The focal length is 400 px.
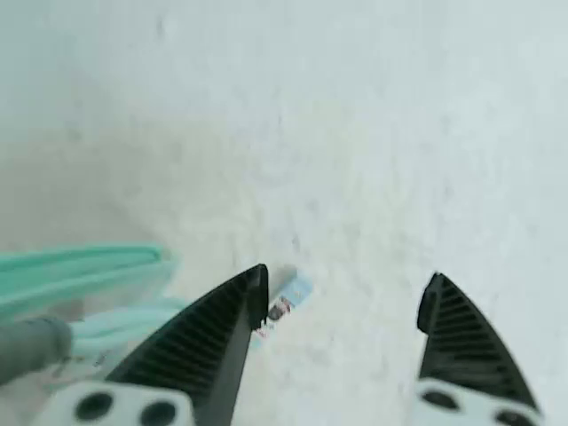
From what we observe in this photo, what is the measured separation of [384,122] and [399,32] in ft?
0.232

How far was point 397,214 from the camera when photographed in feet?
0.961

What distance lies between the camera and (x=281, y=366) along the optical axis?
29.1 cm

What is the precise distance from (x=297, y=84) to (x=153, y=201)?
0.140m

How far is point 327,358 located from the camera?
290mm

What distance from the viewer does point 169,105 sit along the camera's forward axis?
30.6 cm

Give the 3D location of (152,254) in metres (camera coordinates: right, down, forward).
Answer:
(-0.104, 0.030, 0.295)

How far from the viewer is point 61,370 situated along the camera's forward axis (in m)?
0.304

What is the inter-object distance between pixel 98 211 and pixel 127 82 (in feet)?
0.335

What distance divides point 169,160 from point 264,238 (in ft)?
0.307

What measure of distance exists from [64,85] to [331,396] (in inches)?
12.21

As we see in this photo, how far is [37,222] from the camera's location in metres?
0.305

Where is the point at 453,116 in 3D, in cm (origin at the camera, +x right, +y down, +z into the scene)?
(11.8, -7.1, 29.6)

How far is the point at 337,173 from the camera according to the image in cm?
29.7

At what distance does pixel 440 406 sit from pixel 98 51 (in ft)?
1.113

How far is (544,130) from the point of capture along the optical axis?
29.2 centimetres

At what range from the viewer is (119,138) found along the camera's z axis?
30.7cm

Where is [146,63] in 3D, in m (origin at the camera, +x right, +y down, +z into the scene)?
(-0.113, -0.116, 0.310)
